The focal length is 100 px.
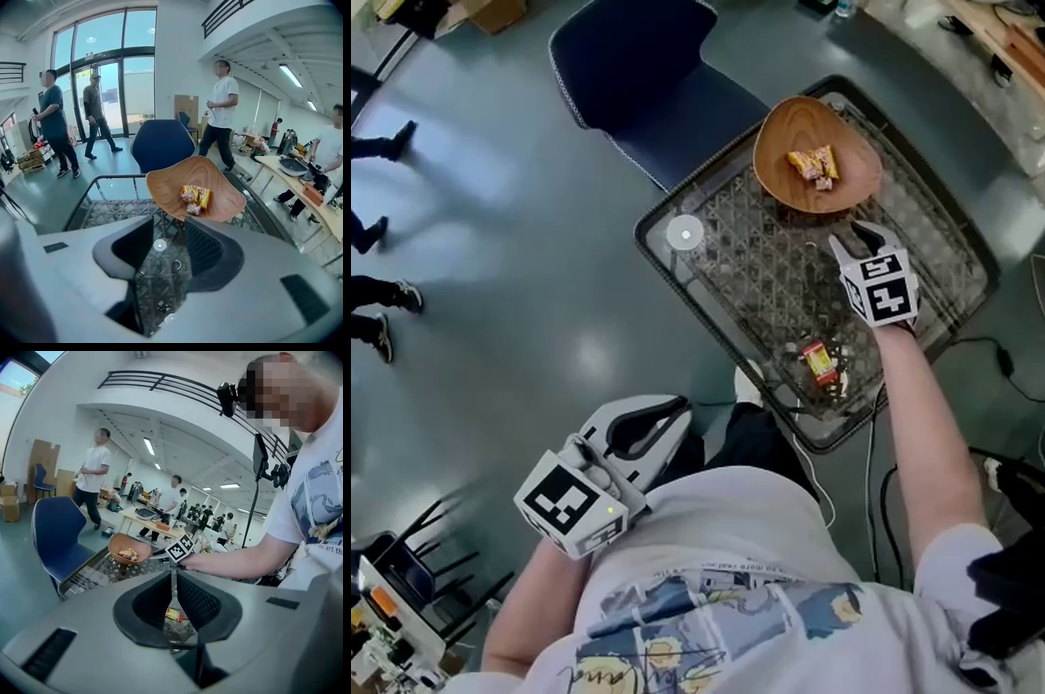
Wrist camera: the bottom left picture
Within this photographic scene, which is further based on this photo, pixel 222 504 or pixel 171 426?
pixel 222 504

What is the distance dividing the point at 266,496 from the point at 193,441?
10.144 feet

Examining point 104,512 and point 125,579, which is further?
point 104,512

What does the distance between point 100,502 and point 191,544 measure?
4179mm

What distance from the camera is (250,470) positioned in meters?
2.139

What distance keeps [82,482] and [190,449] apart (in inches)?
115.84

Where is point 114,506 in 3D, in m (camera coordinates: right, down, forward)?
(-2.133, -0.614, 3.518)

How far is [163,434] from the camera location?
92.80 inches

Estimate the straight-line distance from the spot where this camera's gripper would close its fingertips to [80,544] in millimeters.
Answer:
1011

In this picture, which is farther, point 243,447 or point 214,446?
point 214,446

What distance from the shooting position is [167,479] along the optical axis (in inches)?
193.20

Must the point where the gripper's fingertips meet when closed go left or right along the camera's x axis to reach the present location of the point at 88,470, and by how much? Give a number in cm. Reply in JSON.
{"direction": "left", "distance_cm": 105.4}

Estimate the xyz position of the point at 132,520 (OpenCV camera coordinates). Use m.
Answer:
(-0.706, -0.042, 1.795)

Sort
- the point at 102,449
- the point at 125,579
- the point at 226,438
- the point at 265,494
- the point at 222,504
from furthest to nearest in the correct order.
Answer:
the point at 222,504 → the point at 265,494 → the point at 226,438 → the point at 102,449 → the point at 125,579

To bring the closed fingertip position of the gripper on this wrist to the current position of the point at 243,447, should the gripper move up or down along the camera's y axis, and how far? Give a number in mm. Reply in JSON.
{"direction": "up", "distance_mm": 1467}

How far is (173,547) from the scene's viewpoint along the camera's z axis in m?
0.351

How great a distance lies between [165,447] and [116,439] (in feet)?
7.187

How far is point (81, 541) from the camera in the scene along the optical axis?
4.151 feet

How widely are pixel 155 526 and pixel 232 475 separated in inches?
119.43

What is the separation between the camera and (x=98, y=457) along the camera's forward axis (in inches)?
39.59

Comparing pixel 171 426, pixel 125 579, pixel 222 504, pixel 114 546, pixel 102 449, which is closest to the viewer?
pixel 125 579

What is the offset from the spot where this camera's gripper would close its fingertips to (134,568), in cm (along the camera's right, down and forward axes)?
(-22.0, 21.5, 42.4)

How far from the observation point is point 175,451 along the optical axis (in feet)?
10.447

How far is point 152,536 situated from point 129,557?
233.9 centimetres

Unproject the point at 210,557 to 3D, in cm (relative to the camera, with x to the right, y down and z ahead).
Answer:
(14.1, 12.7, 34.0)

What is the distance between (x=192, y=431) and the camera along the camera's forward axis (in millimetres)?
1814

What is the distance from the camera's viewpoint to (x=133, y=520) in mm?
1797
